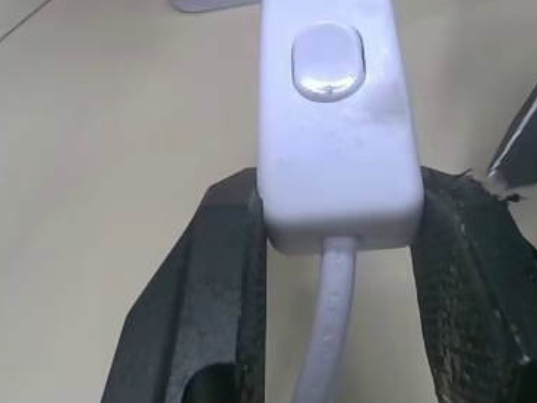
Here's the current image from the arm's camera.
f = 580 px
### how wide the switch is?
Maybe 1.1cm.

